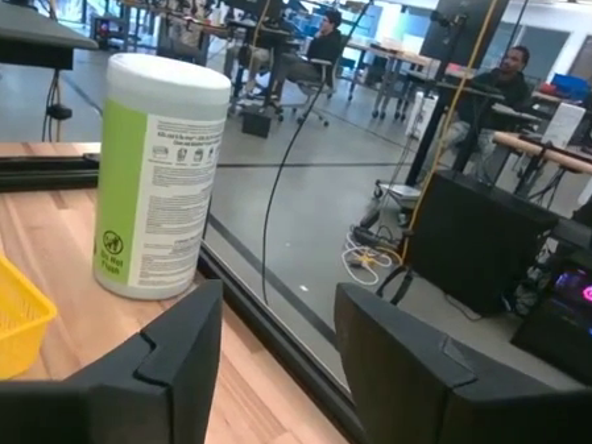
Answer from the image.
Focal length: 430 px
depth order pixel (564,5) vs pixel (177,340) - farther: Pixel (564,5)
pixel (518,355) distance to camera: 2.1 m
3D distance between pixel (177,340) and pixel (521,320): 2.6 m
pixel (521,320) camera distance: 2.3 m
camera range to pixel (206,38): 4.2 m
d_depth(pixel (448,162), pixel (418,290)): 0.6 m
